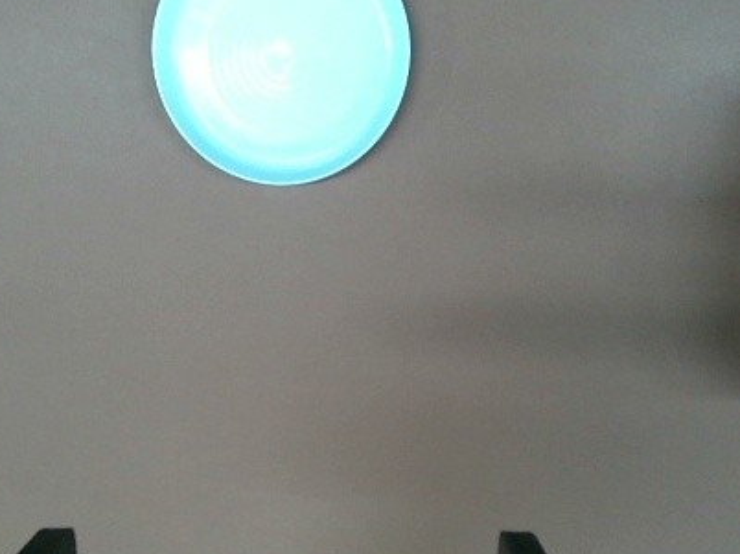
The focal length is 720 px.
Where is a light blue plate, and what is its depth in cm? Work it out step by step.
Position in the image: (282, 37)
Endpoints: (153, 48), (409, 48)
Span in pixels = 409 − 153 = 256 px
Physical span ≈ 18.5 cm
Distance = focal length × physical span / span in pixels = 720 × 18.5 / 256 = 52.0 cm
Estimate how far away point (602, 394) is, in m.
0.578
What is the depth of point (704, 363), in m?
0.565
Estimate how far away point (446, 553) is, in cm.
62.3
